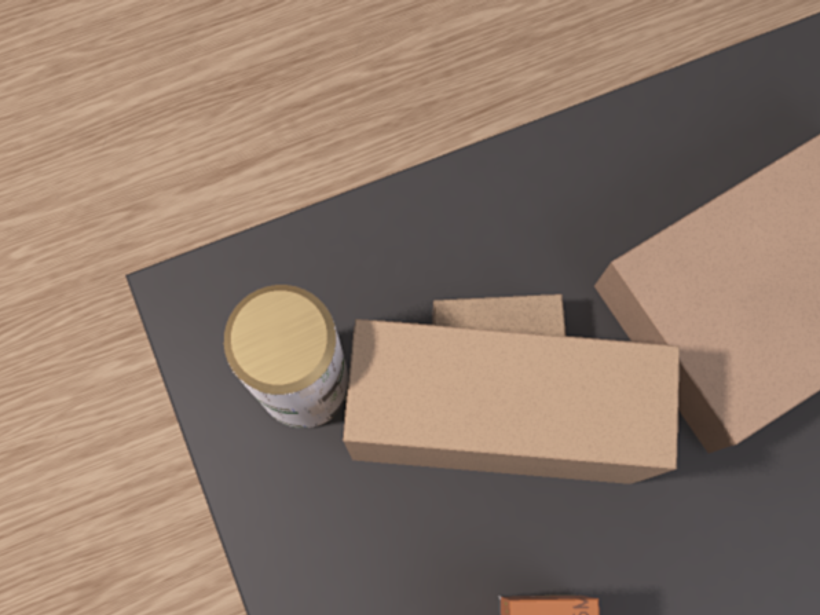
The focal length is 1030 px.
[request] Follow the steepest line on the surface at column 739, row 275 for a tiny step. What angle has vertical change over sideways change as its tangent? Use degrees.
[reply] 0
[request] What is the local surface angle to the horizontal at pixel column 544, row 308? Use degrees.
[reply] 0
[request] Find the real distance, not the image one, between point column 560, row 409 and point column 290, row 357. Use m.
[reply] 0.135
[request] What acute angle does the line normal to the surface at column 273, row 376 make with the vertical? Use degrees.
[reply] 1
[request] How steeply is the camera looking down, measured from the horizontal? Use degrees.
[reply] 76
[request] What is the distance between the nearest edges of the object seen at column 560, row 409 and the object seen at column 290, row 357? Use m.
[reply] 0.006
